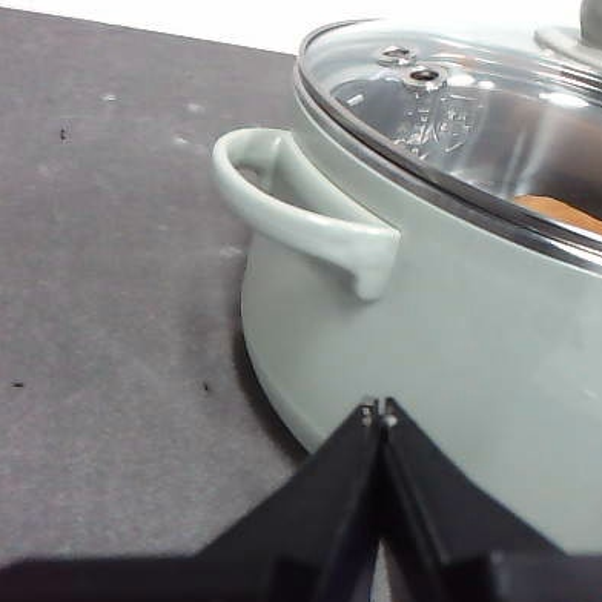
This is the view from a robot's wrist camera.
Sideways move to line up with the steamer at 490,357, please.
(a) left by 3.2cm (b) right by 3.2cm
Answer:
b
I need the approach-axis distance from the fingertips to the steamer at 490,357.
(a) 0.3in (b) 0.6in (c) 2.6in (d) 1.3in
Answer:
c
